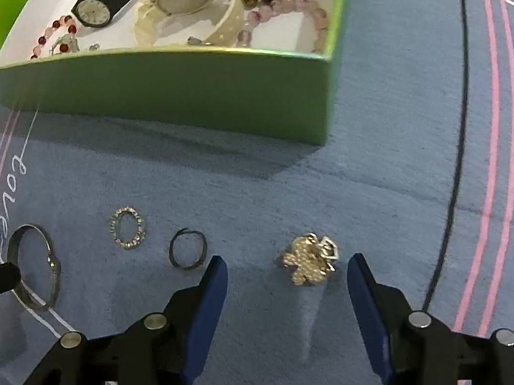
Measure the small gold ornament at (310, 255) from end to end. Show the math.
True size: about 2.1 cm
Opposite edges: (300, 236), (323, 281)
Size in the image = sqrt((323 - 300)^2 + (281 - 236)^2) = 51 px
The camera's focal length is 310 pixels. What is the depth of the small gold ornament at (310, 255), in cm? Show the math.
Depth = focal length * true size / size in the image = 310 * 2.1 / 51 = 12.8 cm
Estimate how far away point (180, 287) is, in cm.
14.1
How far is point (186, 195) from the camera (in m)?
0.149
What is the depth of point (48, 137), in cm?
16.8
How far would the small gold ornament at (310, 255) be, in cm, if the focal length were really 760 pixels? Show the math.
Depth = focal length * true size / size in the image = 760 * 2.1 / 51 = 31.3 cm
